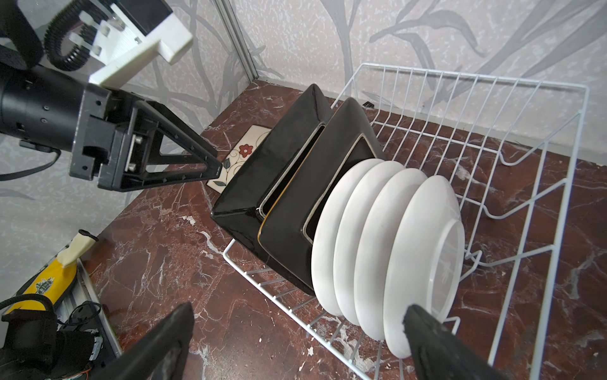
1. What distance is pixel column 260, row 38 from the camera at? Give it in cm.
66.2cm.
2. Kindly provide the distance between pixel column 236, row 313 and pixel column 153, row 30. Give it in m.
0.382m.
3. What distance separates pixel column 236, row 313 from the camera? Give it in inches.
14.8in.
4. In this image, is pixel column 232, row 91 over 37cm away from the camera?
Yes.
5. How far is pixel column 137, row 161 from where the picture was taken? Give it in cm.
17.1cm.
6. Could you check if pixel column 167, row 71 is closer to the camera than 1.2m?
Yes.
